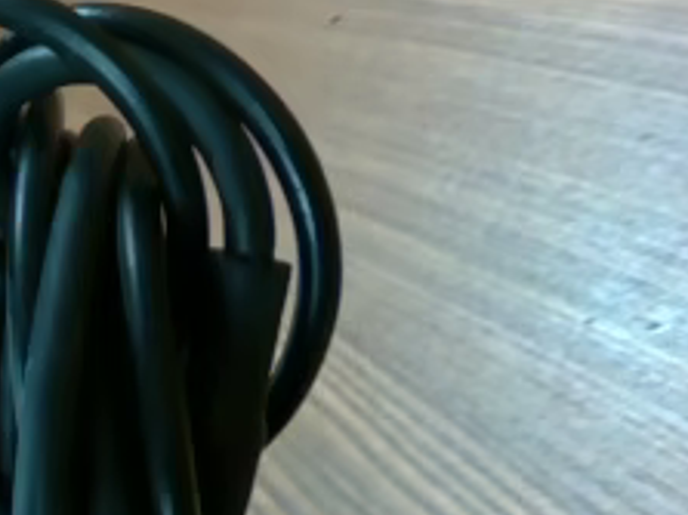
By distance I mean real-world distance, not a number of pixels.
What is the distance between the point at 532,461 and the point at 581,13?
14.2cm

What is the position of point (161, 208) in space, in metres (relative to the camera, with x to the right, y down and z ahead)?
(-0.014, -0.004, 0.076)

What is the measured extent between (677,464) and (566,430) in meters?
0.029

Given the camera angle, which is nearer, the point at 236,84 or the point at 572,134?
the point at 236,84

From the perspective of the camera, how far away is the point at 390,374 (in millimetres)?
314

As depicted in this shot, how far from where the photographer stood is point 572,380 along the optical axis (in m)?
0.277

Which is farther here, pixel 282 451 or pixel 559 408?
pixel 282 451

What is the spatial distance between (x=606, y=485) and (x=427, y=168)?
0.126m

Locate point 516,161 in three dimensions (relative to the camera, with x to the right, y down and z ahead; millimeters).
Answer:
(49, -29, 321)

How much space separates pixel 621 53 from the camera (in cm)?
31.5

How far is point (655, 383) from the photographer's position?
0.263 m

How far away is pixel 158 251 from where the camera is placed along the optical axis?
2.85 inches

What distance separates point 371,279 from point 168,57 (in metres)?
0.260

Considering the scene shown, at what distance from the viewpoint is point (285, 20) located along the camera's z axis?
437 mm

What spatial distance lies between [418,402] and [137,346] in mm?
240

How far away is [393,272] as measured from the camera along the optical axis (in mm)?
332

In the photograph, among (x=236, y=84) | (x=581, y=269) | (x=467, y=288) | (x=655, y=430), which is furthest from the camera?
(x=467, y=288)

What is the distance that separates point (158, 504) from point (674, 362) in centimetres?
21.7

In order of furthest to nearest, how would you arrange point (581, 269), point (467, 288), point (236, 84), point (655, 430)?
point (467, 288)
point (581, 269)
point (655, 430)
point (236, 84)

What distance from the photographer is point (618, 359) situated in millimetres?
272

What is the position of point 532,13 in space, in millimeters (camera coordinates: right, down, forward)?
(58, -78, 346)

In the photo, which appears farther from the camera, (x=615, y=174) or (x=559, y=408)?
(x=615, y=174)

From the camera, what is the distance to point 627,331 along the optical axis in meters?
0.273
